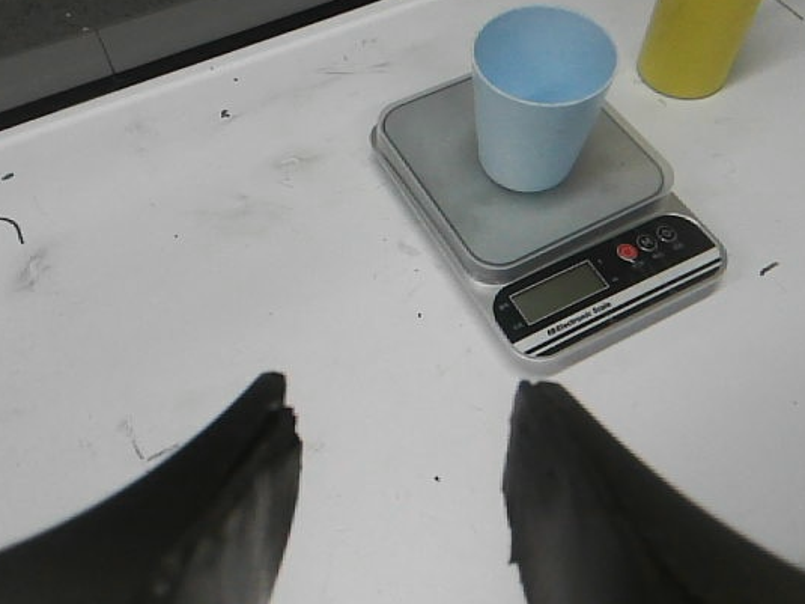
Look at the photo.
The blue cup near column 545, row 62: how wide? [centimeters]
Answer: Somewhere near 6.5 cm.
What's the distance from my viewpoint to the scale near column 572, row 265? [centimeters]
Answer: That's 42.5 cm.
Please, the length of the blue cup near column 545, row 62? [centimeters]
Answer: I'd guess 9.9 cm.
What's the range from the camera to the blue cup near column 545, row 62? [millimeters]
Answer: Somewhere near 423 mm.
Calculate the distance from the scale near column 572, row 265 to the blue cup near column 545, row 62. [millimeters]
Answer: It's about 117 mm.
